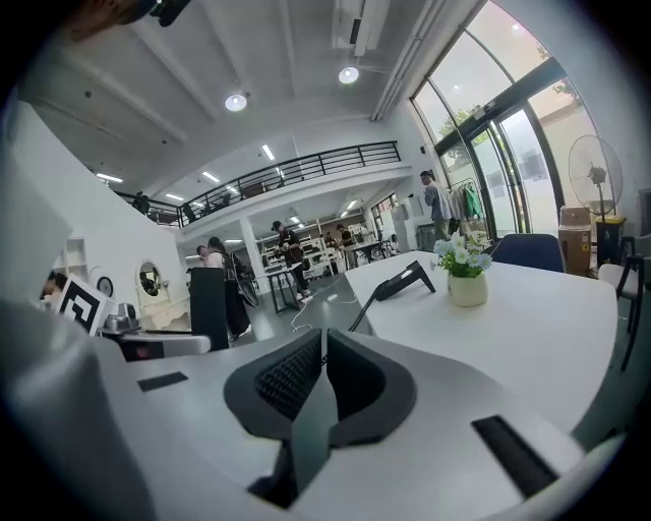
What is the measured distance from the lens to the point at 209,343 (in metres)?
0.14

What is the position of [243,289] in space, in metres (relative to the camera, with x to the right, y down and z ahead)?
(-1.233, 0.518, 2.131)

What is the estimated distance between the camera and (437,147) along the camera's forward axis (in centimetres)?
299.9

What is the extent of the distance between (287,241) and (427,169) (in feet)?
13.56

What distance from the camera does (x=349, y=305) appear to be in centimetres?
218.4

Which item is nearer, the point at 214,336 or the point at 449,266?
the point at 214,336

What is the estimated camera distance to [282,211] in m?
5.02

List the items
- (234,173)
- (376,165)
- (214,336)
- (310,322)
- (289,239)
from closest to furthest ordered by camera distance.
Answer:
(214,336), (310,322), (289,239), (376,165), (234,173)

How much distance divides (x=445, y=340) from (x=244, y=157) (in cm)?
710.6

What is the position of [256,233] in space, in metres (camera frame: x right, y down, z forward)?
(-2.548, -0.798, 5.404)

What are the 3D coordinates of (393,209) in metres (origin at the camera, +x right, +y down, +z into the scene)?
(2.394, -1.635, 5.108)

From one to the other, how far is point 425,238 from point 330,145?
4.07 m

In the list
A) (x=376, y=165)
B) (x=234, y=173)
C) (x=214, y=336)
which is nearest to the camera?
(x=214, y=336)

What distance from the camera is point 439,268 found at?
615mm

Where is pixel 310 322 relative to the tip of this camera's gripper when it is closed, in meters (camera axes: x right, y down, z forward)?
(-0.199, 0.870, 1.912)

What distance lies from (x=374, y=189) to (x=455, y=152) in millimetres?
3077

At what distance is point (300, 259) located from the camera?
2.98 meters

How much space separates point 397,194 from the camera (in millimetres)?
5264

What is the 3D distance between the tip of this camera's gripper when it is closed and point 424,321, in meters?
0.34

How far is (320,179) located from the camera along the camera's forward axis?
402.8cm

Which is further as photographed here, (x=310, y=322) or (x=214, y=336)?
(x=310, y=322)

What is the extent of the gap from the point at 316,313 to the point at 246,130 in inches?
228.93

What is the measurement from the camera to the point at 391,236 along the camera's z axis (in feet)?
18.66

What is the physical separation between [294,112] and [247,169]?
2948 mm

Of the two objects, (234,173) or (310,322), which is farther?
(234,173)

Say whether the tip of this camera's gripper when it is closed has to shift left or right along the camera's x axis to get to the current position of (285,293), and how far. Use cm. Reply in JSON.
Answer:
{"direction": "left", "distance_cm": 90.5}

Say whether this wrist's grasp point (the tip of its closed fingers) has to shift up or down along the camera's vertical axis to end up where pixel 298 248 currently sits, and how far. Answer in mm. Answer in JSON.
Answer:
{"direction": "up", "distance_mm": 176}
